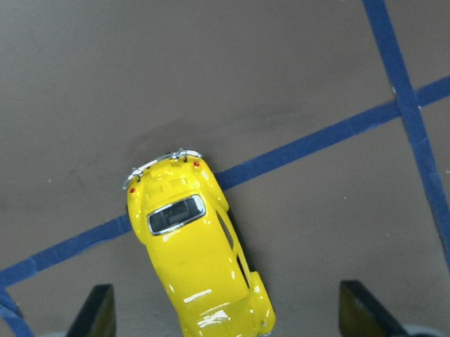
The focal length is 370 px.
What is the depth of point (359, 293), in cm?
13.3
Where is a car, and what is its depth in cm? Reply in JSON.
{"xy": [182, 220], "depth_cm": 16.6}
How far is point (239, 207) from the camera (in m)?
0.197
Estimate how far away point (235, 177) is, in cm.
19.3
